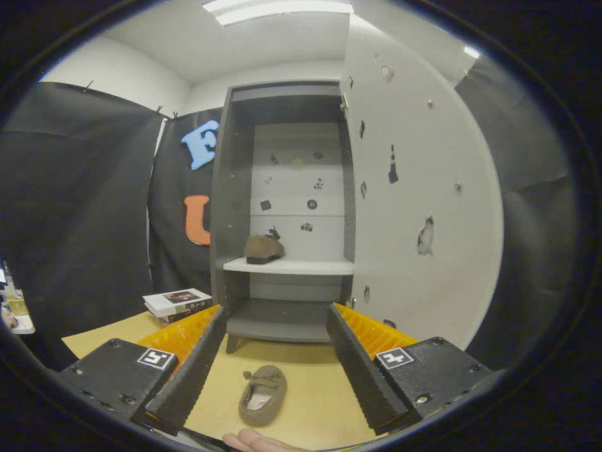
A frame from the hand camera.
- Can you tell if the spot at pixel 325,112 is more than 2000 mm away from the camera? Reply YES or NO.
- NO
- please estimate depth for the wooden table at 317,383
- about 374 mm
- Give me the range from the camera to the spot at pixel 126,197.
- about 845 mm
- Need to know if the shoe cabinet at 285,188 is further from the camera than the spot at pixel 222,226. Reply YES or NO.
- YES
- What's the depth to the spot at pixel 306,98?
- about 526 mm
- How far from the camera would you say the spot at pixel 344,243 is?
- about 726 mm
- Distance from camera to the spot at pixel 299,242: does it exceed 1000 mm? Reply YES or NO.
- NO
